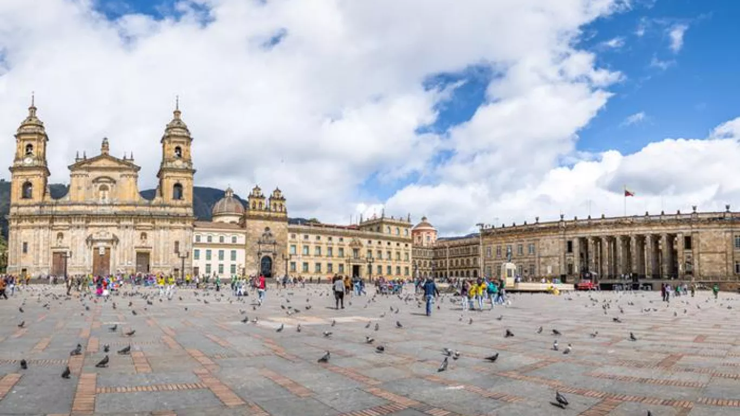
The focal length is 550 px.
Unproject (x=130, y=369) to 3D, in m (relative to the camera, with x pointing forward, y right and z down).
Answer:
(9.52, -4.13, 2.78)

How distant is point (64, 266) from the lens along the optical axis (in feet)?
233

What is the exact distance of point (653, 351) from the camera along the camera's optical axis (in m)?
12.0

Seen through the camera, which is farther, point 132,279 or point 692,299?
point 132,279

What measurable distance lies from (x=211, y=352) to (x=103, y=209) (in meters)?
69.0

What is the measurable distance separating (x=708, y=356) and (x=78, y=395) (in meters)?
11.6

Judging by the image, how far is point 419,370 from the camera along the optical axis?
9750 mm

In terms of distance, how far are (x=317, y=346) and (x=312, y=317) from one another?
26.3 feet

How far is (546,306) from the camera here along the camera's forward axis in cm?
2869

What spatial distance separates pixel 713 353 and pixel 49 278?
220 ft

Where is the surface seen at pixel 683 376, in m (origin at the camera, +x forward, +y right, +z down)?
(9.34, 5.31, 2.84)

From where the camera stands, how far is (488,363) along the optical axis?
10539 mm

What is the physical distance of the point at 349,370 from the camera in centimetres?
971

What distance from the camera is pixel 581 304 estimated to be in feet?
104

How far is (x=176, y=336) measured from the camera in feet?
46.1

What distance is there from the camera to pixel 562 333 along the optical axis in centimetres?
1559

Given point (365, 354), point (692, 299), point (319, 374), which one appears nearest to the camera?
point (319, 374)

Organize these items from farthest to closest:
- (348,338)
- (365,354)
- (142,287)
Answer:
(142,287), (348,338), (365,354)

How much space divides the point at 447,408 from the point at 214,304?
892 inches

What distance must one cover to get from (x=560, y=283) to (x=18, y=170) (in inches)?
2823

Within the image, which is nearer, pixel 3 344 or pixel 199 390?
pixel 199 390

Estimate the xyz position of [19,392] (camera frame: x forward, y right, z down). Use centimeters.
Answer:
(766, -485, 256)
